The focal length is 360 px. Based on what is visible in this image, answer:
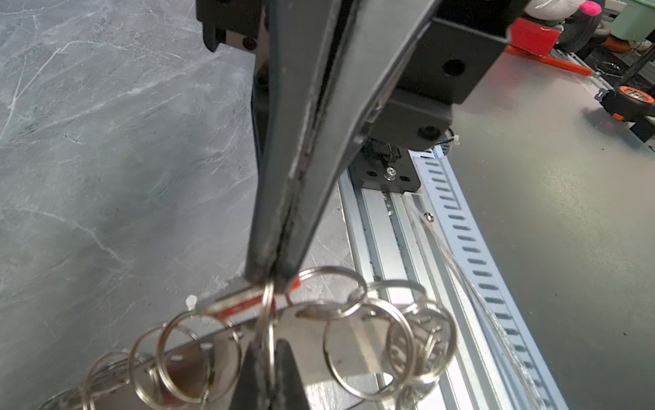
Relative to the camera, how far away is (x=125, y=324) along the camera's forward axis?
211 millimetres

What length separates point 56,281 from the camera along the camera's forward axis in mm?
208

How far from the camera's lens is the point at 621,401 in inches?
12.27

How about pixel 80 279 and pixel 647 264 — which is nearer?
pixel 80 279

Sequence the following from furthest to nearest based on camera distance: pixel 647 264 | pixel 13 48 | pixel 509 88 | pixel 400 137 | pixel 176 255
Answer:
pixel 509 88
pixel 647 264
pixel 13 48
pixel 176 255
pixel 400 137

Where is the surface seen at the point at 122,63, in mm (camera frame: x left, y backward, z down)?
(222, -342, -142)

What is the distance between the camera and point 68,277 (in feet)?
0.696

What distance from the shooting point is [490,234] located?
37.3cm

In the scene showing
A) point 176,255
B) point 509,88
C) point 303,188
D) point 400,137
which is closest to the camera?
point 303,188

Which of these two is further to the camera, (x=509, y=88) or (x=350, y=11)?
(x=509, y=88)

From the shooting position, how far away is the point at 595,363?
324 mm

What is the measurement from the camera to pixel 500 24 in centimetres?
11.5

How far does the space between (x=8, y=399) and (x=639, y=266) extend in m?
0.527

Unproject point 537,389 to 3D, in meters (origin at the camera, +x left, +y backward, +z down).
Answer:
(-0.139, -0.291, 0.115)

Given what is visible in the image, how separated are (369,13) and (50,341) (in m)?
0.231

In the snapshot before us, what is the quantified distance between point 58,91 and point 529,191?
0.498 m

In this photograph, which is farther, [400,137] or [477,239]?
[477,239]

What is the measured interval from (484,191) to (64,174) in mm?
401

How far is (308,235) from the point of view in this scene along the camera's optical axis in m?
0.072

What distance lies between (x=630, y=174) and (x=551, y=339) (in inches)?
13.08

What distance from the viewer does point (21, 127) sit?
0.257m

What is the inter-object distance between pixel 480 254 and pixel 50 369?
0.331m

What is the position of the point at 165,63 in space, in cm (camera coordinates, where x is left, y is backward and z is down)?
(18.3, -36.6, -14.9)
